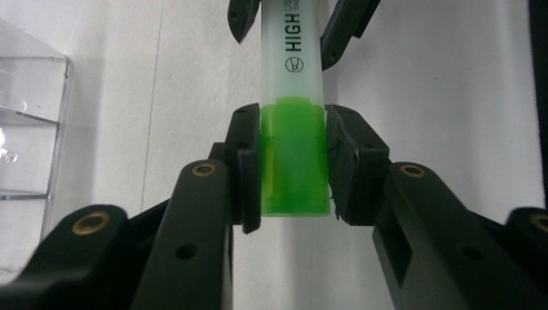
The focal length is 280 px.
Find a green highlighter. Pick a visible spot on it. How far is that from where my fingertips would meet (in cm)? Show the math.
Where the fingertips would meet: pixel (286, 143), depth ≈ 10.8 cm
Green highlighter: pixel (294, 153), depth ≈ 9.0 cm
Forward = object depth - fingertip depth = 9.0 - 10.8 = -1.8 cm
Right of the fingertips ≈ 0.2 cm
Down from the fingertips ≈ 0.4 cm
Straight-line distance = sqrt(forward^2 + right^2 + down^2) = sqrt((-1.8)^2 + 0.2^2 + 0.4^2) = 1.9 cm
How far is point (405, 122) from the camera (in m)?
0.14
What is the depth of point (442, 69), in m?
0.15
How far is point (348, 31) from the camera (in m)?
0.11
